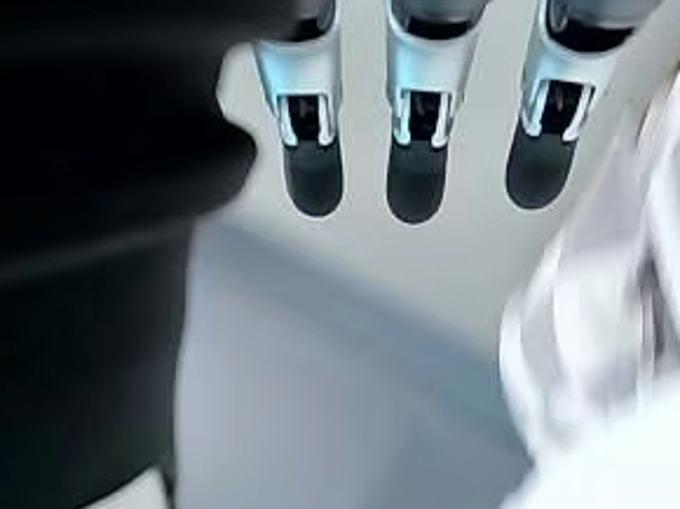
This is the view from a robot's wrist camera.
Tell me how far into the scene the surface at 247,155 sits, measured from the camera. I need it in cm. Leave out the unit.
6.8
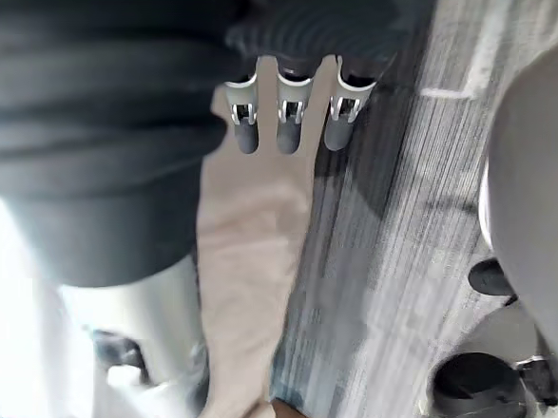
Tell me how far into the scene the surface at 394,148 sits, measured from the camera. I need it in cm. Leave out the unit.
60.6
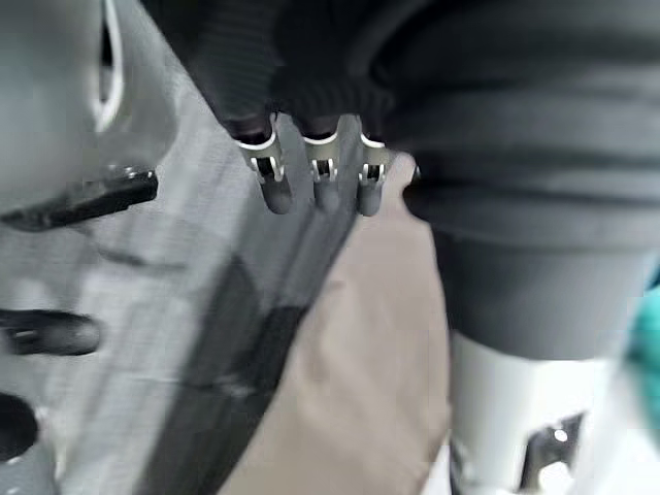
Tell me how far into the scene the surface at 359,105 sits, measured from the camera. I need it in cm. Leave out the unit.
7.1
